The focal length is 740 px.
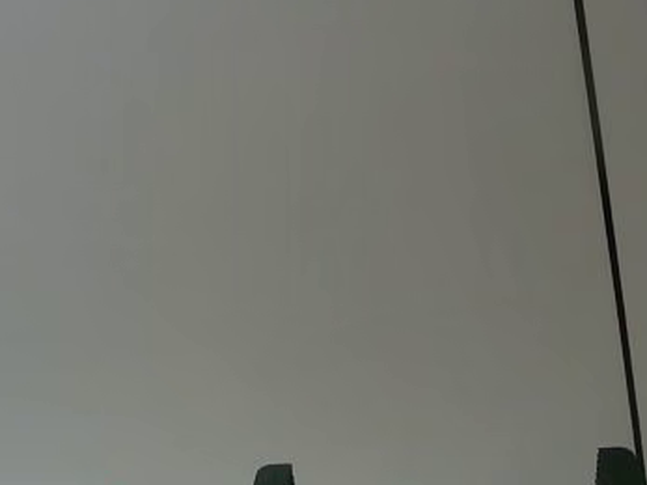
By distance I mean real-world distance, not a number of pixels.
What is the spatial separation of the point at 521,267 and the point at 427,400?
108 mm

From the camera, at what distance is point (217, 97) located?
38.7cm

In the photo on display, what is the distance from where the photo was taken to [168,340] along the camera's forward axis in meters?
0.471

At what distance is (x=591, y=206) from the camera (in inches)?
13.98

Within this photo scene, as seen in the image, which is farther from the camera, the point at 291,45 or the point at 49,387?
the point at 49,387

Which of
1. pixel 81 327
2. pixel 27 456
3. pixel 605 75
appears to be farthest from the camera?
pixel 27 456

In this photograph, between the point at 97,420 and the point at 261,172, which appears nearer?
the point at 261,172

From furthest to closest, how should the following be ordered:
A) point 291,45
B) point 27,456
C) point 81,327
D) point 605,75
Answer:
point 27,456, point 81,327, point 291,45, point 605,75

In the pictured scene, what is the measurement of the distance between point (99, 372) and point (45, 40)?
8.38 inches

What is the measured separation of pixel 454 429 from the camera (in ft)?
1.454

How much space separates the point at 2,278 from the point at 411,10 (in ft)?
1.005

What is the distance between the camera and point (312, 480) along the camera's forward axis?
49.5 cm

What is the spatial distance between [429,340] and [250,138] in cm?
15.0

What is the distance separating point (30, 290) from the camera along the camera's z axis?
48.1 cm

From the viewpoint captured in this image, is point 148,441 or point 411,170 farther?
point 148,441

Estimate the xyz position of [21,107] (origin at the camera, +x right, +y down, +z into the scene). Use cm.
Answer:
(-16.1, -7.3, 42.2)

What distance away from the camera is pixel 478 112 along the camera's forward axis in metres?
0.351

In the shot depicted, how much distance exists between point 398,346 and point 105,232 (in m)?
0.182

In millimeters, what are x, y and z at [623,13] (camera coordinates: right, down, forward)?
(132, -101, 311)

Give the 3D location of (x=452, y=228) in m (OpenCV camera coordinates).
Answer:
(0.068, -0.007, 0.382)

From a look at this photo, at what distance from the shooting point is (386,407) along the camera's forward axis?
450 mm

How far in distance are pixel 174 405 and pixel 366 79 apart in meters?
0.259

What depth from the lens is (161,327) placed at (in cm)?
46.8
